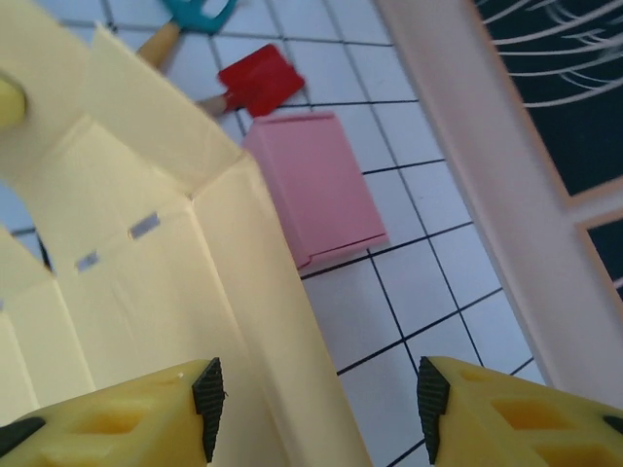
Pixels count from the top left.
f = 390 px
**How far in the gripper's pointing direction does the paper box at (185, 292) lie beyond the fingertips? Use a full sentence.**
The paper box at (185, 292) lies ahead of the gripper tips, along the gripper axis, by 4.5 cm.

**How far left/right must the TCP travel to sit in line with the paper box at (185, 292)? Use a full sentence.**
Centering the tool tip on the paper box at (185, 292) calls for a sideways translation of 4.7 cm left.

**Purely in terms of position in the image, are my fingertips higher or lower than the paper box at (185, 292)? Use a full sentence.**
The fingertips are lower in the image.

